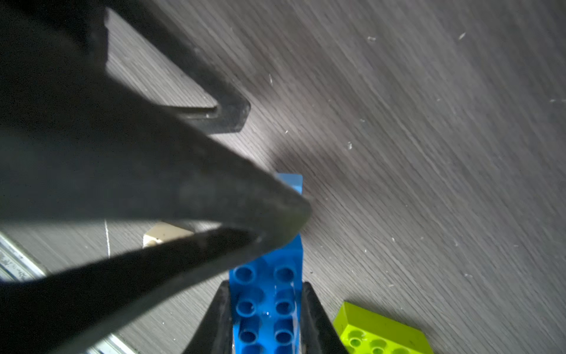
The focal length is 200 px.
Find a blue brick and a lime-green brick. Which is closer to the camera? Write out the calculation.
Blue brick: at (266, 282), depth ≈ 7.7 cm
Lime-green brick: at (370, 333), depth ≈ 13.7 cm
Comparison: 7.7 < 13.7
Closer to the camera: blue brick
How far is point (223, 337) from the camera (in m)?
0.066
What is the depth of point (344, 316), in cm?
14.6
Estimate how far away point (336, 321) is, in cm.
15.6
